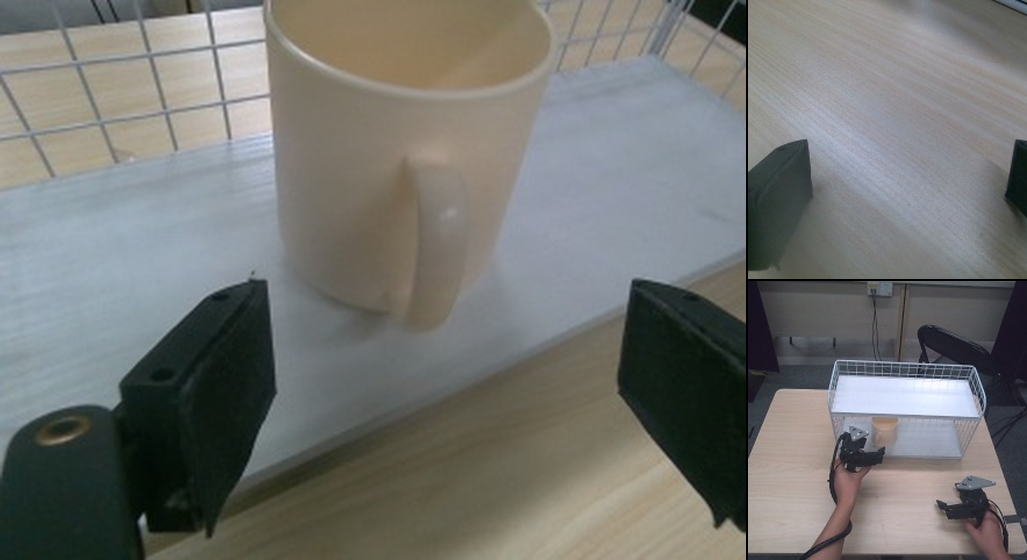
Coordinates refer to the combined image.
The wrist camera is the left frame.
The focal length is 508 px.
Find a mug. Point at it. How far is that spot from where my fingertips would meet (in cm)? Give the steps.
Where the fingertips would meet: at (439, 313), depth ≈ 11.4 cm
Mug: at (409, 140), depth ≈ 12.7 cm
Ahead = object depth − fingertip depth = 12.7 − 11.4 = 1.3 cm
Right of the fingertips ≈ -0.6 cm
Down from the fingertips ≈ -4.2 cm
Distance = √(ahead² + right² + down²) = √(1.3² + (-0.6)² + (-4.2)²) = 4.4 cm
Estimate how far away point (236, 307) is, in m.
0.09
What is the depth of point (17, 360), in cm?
16.2
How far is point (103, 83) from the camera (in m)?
0.28
